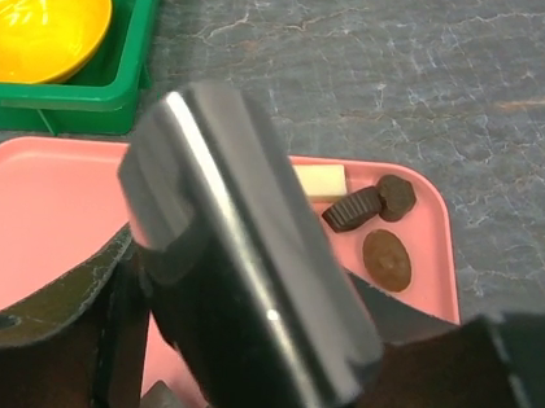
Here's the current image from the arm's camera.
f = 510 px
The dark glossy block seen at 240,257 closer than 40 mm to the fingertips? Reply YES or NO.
NO
